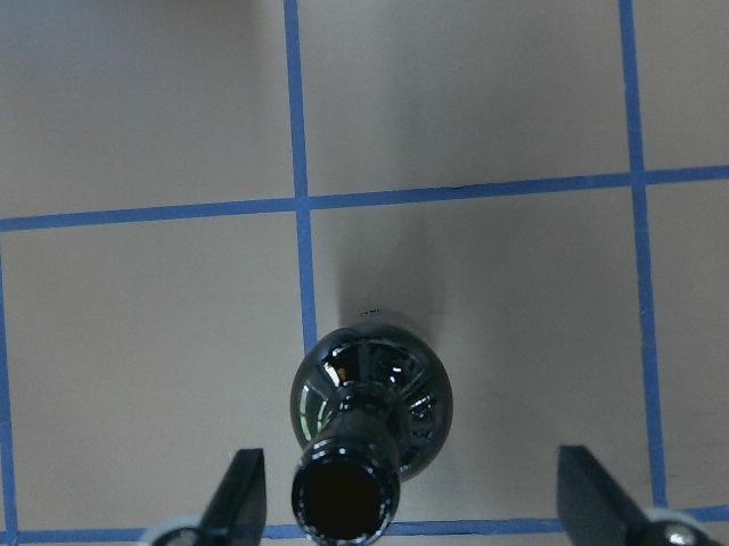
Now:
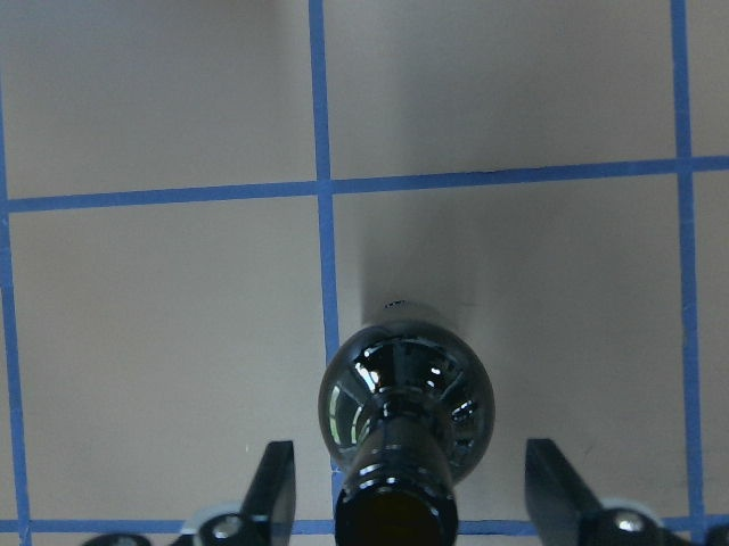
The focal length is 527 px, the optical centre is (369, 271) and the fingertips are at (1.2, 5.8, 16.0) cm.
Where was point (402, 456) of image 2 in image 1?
[353, 433]
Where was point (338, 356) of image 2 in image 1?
[309, 357]
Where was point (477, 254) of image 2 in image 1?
[447, 264]
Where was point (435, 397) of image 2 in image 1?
[395, 392]
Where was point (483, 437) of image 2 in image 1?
[441, 429]
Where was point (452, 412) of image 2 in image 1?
[411, 405]
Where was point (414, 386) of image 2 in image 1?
[376, 380]
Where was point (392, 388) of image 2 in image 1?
[355, 382]
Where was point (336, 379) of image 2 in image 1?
[306, 378]
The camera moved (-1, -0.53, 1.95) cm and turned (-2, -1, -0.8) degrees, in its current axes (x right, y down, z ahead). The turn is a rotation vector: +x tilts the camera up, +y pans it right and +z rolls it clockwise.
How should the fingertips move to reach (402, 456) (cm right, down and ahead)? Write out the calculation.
Match in image 1: (353, 433)
Lens distortion: small
Corrected for the turn = (353, 433) rotated by (2, 1, 0.8) degrees = (360, 413)
Parallax in y = 413 - 456 = -43 px
Pixels from centre = 413 - 271 = 142 px
Depth = (focal length * move down - pixels from centre * move ahead) / parallax = (527 * (-0.53) - 142 * 1.95) / (-43) = (-279.31 - 276.9) / (-43) = -556.21 / (-43) = 12.9 cm
Right of the camera = (x - centre x) * depth / focal length = (402 - 369) * 12.9 / 527 = 0.8 cm
Down from the camera = (y - centre y) * depth / focal length = (456 - 271) * 12.9 / 527 = 4.5 cm
Offset = (right, down, depth) - fingertips = (0.8, 4.5, 12.9) - (1.2, 5.8, 16.0) = (-0.4, -1.3, -3.1) cm
Between the fingers? maybe
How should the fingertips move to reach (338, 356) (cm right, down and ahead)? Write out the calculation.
Match in image 1: (309, 357)
Lens distortion: small
Corrected for the turn = (309, 357) rotated by (2, 1, 0.8) degrees = (318, 337)
Parallax in x = 318 - 338 = -20 px
Pixels from centre = 318 - 369 = -51 px
Depth = (focal length * move right - pixels from centre * move ahead) / parallax = (527 * (-1) - (-51) * 1.95) / (-20) = (-527 - (-99.45)) / (-20) = -427.55 / (-20) = 21.4 cm
Right of the camera = (x - centre x) * depth / focal length = (338 - 369) * 21.4 / 527 = -1.3 cm
Down from the camera = (y - centre y) * depth / focal length = (356 - 271) * 21.4 / 527 = 3.5 cm
Offset = (right, down, depth) - fingertips = (-1.3, 3.5, 21.4) - (1.2, 5.8, 16.0) = (-2.5, -2.3, 5.4) cm
Between the fingers? no
